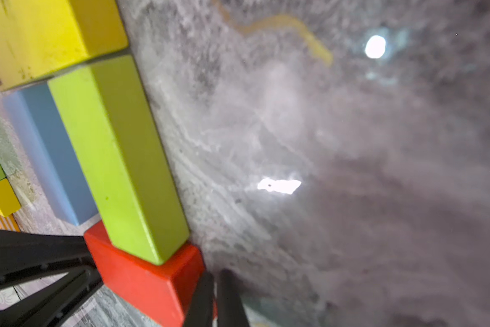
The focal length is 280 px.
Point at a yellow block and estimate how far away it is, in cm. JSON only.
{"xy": [48, 23], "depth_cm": 7.9}
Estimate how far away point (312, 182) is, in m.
0.062
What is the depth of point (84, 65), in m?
0.078
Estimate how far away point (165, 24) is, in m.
0.072
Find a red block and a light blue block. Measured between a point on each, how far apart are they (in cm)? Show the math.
Red block: at (157, 288), depth ~ 9.5 cm
Light blue block: at (31, 107), depth ~ 11.6 cm
Offset across the image ~ 8.0 cm
Depth offset = 11.6 - 9.5 = 2.1 cm
Straight-line distance = sqrt(offset across the image**2 + depth offset**2) = sqrt(8.0**2 + 2.1**2) = 8.3 cm
